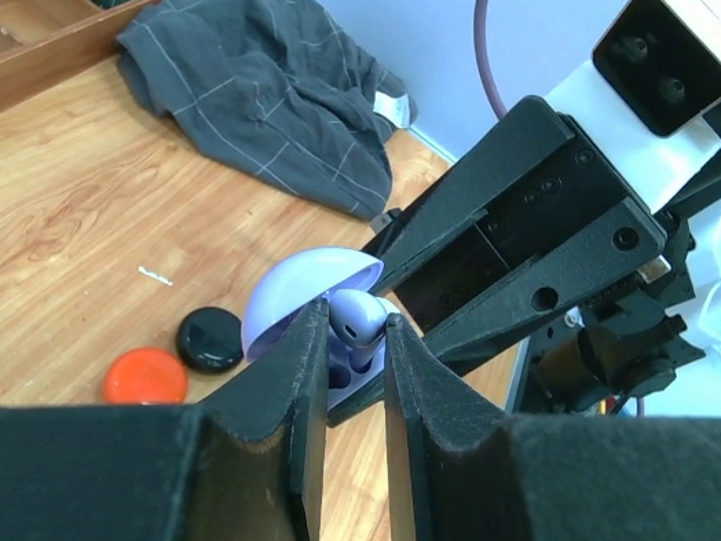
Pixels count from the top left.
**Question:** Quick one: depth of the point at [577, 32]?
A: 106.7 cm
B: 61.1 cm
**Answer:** B

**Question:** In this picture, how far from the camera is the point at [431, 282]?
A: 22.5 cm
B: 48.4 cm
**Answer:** A

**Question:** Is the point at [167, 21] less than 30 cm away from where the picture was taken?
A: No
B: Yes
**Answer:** A

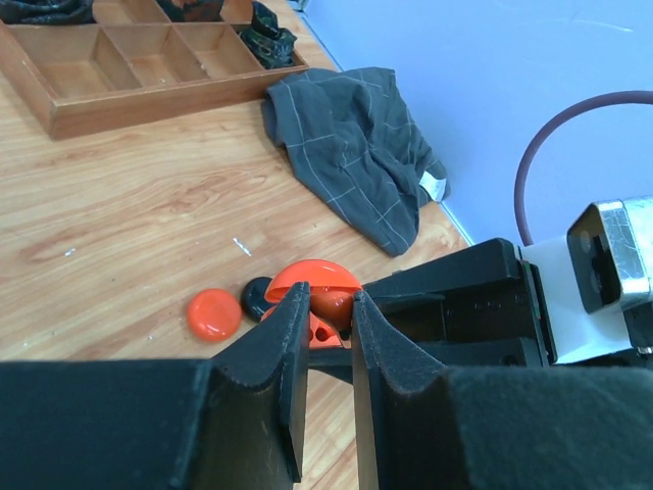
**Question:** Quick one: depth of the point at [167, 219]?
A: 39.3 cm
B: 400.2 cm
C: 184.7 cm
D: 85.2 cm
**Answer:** A

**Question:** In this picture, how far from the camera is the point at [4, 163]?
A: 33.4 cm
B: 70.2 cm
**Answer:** A

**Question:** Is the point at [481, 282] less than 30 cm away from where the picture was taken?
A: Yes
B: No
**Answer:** A

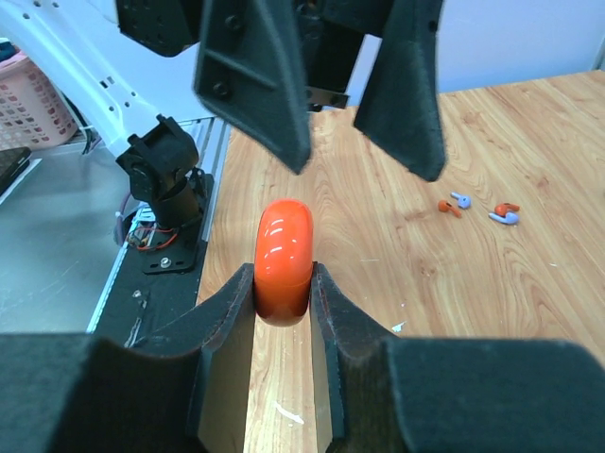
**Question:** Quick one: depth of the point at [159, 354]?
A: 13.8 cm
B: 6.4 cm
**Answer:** B

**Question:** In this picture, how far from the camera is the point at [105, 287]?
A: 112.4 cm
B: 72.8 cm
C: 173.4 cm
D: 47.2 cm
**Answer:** D

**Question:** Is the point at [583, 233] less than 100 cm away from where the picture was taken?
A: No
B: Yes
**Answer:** B

